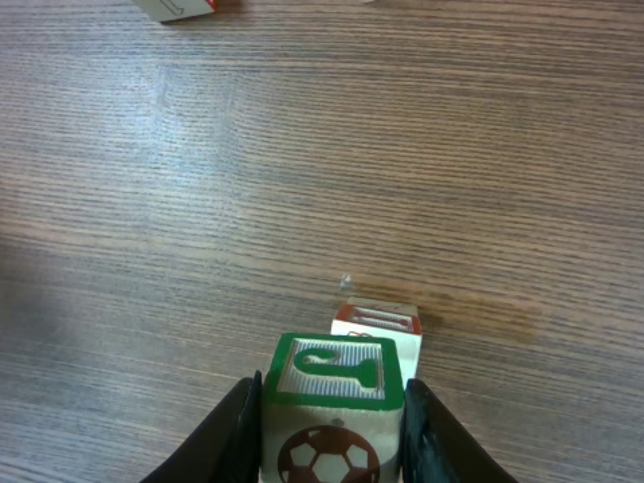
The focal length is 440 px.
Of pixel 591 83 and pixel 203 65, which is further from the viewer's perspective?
pixel 203 65

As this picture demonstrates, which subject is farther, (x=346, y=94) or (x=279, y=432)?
(x=346, y=94)

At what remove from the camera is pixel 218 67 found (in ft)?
0.689

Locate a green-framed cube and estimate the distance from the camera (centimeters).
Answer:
(326,376), 9.4 centimeters

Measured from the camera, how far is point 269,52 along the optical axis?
8.09 inches

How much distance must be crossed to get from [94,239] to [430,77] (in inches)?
7.23

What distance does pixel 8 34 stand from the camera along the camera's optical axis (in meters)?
0.229

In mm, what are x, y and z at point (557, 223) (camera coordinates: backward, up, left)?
(-187, 8, -103)

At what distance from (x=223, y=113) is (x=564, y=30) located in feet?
0.514

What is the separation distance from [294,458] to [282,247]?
0.129 metres

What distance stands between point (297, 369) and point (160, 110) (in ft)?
0.555

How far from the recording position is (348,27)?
0.198 metres

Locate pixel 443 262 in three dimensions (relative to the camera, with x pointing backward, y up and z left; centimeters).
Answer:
(-19.6, -0.9, -5.5)

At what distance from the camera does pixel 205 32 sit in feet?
0.690

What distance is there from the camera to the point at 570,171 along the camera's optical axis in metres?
0.185

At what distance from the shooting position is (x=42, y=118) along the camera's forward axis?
0.228 meters

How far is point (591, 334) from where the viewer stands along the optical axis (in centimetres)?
18.6

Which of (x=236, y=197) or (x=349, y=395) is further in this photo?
(x=236, y=197)
